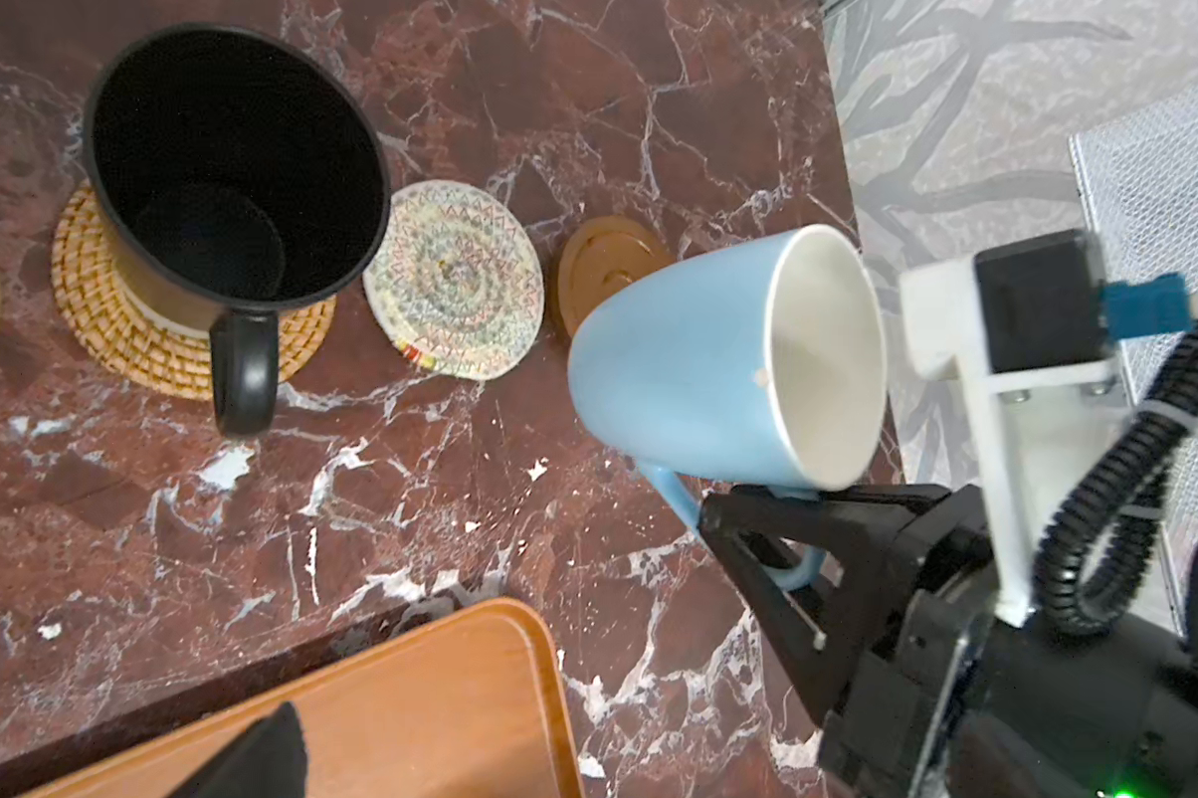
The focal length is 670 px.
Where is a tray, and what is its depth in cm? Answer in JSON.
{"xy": [445, 782], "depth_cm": 32.6}
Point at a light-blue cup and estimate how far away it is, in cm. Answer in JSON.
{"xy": [730, 359], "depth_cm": 20.6}
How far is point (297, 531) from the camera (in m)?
0.307
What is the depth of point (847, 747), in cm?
18.0
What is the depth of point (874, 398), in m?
0.252
